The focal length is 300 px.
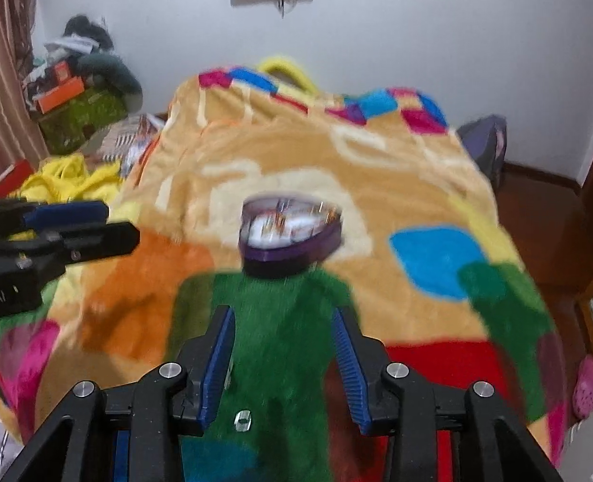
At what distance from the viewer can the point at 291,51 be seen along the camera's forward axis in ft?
4.173

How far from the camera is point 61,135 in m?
1.254

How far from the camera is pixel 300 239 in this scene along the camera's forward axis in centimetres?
24.3

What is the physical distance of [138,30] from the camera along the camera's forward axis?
121.1 centimetres

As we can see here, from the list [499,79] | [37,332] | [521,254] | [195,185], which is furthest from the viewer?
[499,79]

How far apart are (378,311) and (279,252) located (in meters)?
0.090

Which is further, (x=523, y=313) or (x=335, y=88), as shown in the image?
(x=335, y=88)

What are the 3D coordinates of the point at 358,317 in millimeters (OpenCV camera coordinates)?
(47, 57, 214)

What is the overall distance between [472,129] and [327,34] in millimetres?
848

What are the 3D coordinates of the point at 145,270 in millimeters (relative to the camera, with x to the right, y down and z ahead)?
(-129, 26, 231)

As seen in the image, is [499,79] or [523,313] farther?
[499,79]

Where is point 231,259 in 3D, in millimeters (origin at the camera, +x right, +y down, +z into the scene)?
(-62, 18, 276)

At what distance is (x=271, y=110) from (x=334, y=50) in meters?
0.918

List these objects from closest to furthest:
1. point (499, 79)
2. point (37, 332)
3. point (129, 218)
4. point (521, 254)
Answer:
point (37, 332) → point (129, 218) → point (521, 254) → point (499, 79)

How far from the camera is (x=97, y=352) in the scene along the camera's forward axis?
178 millimetres

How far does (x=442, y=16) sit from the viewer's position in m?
0.980

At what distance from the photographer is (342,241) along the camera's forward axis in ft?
0.947

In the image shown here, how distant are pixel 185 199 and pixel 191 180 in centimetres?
3.6

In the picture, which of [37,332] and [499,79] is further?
[499,79]

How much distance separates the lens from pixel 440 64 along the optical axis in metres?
1.161

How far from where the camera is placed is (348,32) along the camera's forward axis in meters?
1.155

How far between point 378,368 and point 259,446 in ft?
0.388

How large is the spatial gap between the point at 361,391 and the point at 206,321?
0.575ft
